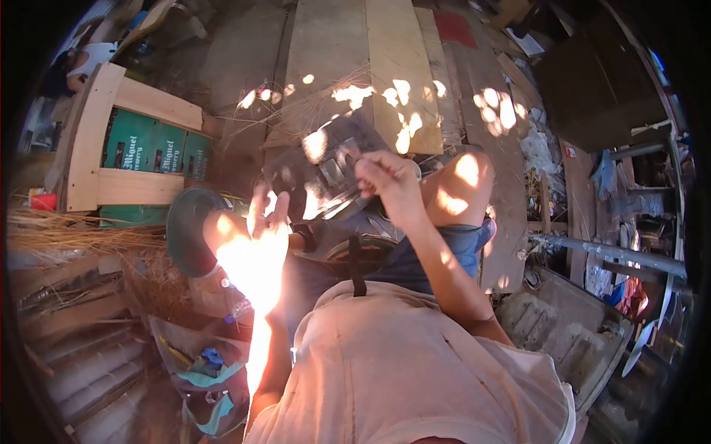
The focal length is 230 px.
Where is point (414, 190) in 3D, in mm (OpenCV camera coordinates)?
(81, -63, 303)

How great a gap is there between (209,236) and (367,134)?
1.353 feet

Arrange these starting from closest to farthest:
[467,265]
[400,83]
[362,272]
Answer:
[467,265]
[362,272]
[400,83]

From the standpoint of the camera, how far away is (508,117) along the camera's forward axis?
839mm

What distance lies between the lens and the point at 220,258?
0.42m

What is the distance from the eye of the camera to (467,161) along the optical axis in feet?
1.30

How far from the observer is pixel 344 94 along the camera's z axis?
0.83 metres

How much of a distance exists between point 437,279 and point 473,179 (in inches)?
8.32

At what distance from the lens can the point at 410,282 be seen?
0.45 metres

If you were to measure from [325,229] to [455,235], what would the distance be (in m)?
0.59

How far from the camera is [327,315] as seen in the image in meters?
0.36

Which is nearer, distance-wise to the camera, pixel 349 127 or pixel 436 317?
pixel 436 317

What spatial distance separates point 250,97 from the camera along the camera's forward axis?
0.88 m

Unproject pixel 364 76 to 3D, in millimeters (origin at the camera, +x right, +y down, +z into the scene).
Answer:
(37, -701, 823)

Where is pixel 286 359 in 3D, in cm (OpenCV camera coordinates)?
(-12.2, 21.8, 34.7)

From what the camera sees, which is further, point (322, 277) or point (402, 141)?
point (402, 141)

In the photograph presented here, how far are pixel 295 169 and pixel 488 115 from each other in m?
0.97

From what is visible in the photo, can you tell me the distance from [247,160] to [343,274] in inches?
29.28

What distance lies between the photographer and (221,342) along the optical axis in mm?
752

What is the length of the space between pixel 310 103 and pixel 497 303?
1365 millimetres

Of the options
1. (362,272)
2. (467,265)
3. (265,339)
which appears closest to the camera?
(265,339)

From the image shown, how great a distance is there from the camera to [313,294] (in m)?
0.47

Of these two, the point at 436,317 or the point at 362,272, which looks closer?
the point at 436,317
